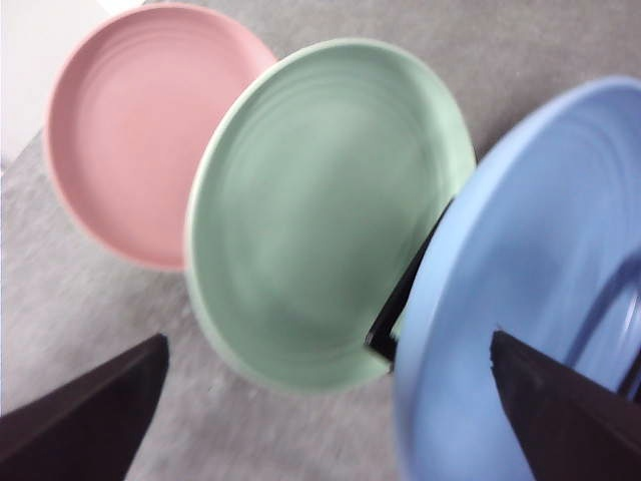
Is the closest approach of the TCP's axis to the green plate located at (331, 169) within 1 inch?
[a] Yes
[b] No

a

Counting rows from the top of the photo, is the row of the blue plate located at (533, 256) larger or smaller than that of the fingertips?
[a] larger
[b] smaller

b

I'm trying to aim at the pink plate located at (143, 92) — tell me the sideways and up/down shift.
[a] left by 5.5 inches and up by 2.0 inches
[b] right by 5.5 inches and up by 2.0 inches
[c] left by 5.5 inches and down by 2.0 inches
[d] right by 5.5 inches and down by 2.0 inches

a

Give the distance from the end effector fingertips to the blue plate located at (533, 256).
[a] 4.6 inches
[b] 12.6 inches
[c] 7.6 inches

a

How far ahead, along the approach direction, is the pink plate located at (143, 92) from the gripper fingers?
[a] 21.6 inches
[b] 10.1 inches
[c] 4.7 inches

b

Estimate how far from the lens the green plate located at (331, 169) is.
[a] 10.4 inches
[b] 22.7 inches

a

